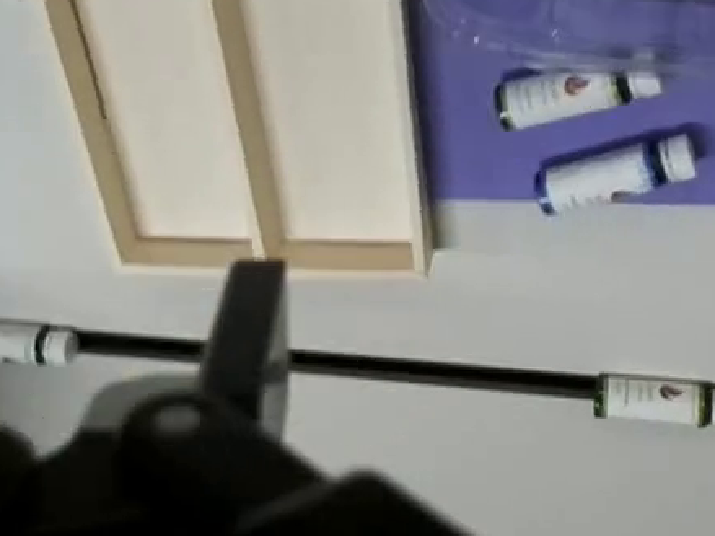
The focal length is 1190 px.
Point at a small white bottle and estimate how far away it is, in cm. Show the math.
Pixel: (611, 176)
Edges: (538, 193), (696, 156)
Apparent span = sqrt((696 - 538)^2 + (193 - 156)^2) = 162 px
True span: about 7.9 cm
Depth = focal length * true span / apparent span = 1190 * 7.9 / 162 = 58.0 cm
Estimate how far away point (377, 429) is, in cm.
74.6
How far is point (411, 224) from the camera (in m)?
0.63
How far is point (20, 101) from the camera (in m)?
0.66
